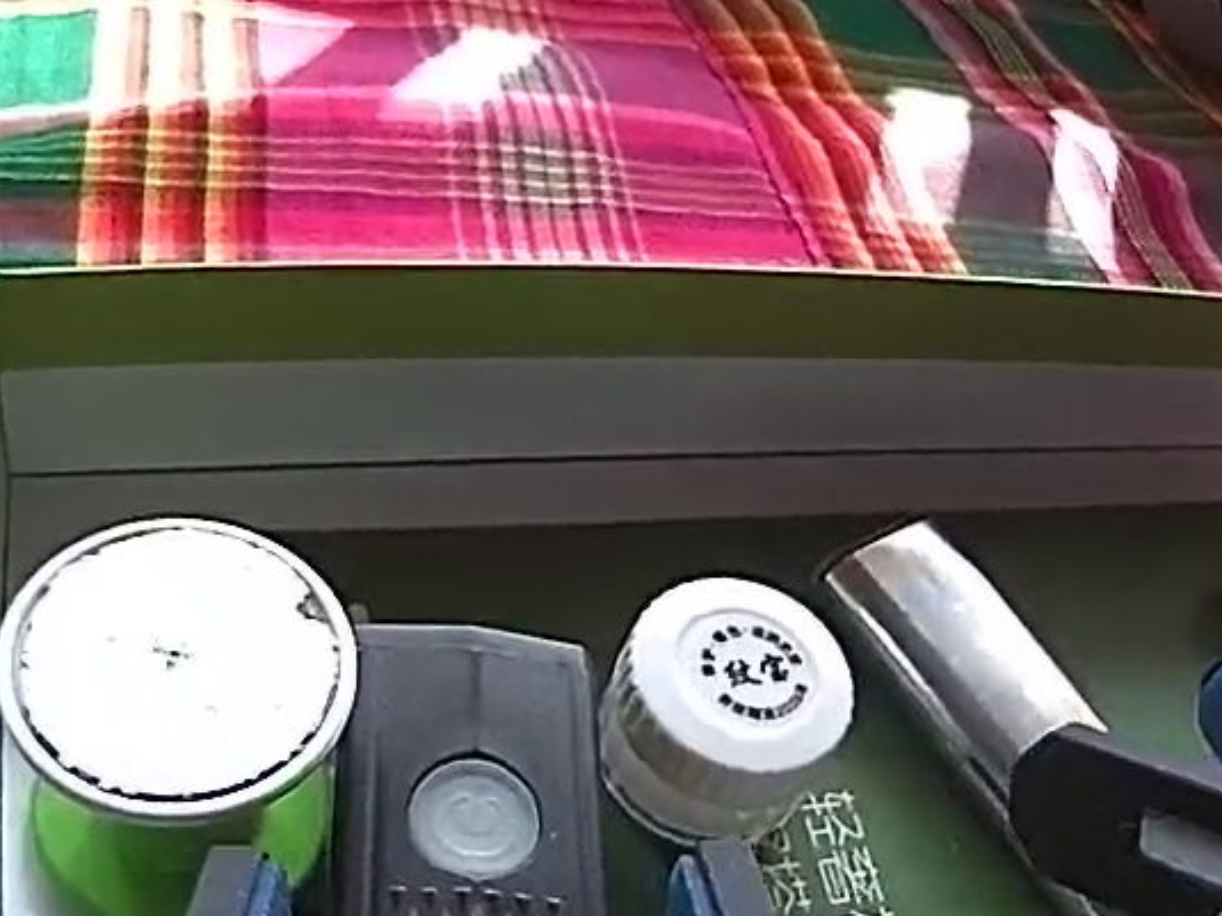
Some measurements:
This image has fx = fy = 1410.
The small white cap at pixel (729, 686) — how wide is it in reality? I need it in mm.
Probably around 25 mm.
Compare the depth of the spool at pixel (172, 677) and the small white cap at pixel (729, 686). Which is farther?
The small white cap is further away.
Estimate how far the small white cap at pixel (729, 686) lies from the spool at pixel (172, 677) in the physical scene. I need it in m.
0.062 m or so.
